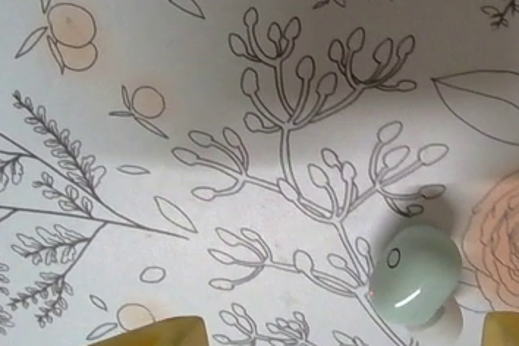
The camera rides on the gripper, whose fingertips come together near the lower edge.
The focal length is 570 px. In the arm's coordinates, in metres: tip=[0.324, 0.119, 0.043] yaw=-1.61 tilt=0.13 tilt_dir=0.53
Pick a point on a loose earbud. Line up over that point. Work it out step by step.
Loose earbud: pixel (417, 274)
Spot straight below the gripper: (353, 240)
Error right in the picture ≈ 0.013 m
Error up in the picture ≈ 0.000 m
Picture right, in the arm's axes = (cos(yaw), sin(yaw)) = (cos(-1.61), sin(-1.61)) = (-0.039, -0.999)
Picture up, in the arm's axes = (-sin(yaw), cos(yaw)) = (0.999, -0.039)
Move = error right × picture right + error up × picture up = 0.013 × (-0.039, -0.999) + 0.000 × (0.999, -0.039) = (-0.001, -0.013) m
Goal = tip + move = (0.324, 0.119) + (-0.001, -0.013) = (0.323, 0.106) m
Distance to move = √((-0.001)² + (-0.013)²) = 0.013 m
Lined up before moving (within 0.02 m)? 0.013 < 0.02, so yes
